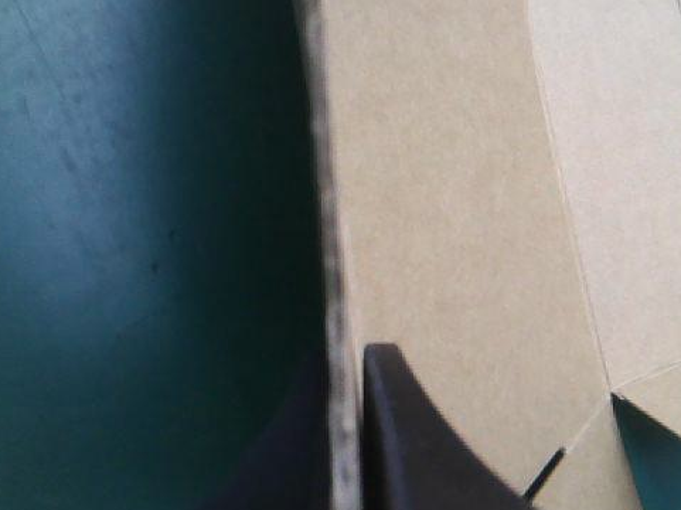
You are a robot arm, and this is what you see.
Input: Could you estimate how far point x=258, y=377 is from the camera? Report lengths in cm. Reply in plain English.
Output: Somewhere near 28.3 cm.
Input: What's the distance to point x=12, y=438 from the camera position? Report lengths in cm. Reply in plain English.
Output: Roughly 25.6 cm.
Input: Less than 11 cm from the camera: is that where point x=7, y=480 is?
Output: no
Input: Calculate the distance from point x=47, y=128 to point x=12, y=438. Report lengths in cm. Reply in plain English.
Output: My estimate is 11.4 cm.
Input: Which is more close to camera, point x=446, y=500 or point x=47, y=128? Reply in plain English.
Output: Point x=446, y=500 is in front.
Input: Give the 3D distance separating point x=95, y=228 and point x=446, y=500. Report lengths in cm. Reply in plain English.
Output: Roughly 22.6 cm.
